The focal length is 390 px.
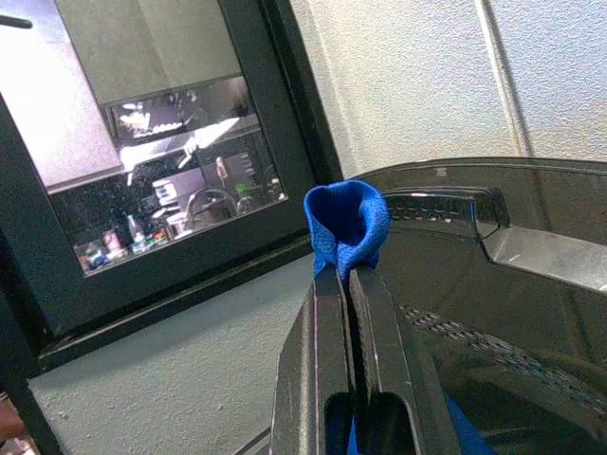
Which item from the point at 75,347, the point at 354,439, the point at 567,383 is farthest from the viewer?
the point at 75,347

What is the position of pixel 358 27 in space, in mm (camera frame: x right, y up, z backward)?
(79, 280, -547)

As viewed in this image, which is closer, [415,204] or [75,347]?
[415,204]

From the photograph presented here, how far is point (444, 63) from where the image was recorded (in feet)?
1.448

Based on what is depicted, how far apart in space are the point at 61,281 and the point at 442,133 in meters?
0.603

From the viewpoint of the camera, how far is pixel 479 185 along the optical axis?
28.4cm

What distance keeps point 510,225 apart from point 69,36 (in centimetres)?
68.6

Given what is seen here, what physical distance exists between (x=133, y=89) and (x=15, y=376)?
19.15 inches

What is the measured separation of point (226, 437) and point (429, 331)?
51.9cm

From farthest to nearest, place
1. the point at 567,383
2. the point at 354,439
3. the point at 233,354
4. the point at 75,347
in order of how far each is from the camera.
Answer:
the point at 233,354 > the point at 75,347 > the point at 567,383 > the point at 354,439

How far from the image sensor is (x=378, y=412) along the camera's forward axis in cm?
6.9

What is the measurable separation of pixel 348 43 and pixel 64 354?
0.646 m

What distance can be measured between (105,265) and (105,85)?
0.298 meters

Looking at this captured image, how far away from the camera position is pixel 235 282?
0.678 metres

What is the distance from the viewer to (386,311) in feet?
0.264

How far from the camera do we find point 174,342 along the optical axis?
25.79 inches

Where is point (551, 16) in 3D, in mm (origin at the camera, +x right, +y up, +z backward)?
(212, 177, -329)

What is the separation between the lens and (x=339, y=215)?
11.7 cm

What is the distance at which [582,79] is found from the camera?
32.1 cm

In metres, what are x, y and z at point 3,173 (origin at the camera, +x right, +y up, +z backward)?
(-0.445, 0.073, -0.567)

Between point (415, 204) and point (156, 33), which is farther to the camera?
point (156, 33)

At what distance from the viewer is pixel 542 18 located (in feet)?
1.101

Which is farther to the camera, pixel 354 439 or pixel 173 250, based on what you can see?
pixel 173 250
